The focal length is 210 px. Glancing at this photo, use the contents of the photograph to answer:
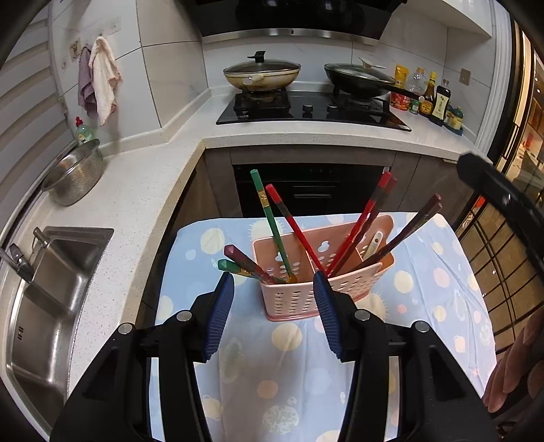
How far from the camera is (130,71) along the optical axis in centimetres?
40.6

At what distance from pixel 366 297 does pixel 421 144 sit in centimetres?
61.0

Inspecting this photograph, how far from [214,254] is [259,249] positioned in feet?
0.589

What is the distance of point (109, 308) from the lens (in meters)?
0.245

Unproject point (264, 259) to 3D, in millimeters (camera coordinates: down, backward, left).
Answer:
(46, -249, 9)

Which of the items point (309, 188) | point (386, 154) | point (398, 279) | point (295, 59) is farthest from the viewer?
point (295, 59)

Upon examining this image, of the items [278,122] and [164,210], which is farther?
[278,122]

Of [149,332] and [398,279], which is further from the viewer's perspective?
[398,279]

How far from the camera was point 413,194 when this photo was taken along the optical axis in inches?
30.30

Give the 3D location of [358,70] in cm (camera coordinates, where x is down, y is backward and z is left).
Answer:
(-61.0, -63.8, -35.2)

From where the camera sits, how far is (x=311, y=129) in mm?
616

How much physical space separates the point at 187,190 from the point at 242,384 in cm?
46.8

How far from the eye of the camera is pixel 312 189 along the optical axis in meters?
0.786

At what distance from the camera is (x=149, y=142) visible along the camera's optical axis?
60.1 centimetres

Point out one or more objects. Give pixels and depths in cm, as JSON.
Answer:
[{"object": "pink basket", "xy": [302, 299], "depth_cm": 23.6}]

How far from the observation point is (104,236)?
35.0 centimetres

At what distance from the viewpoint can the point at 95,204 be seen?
1.398 ft

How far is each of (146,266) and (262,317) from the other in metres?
0.230
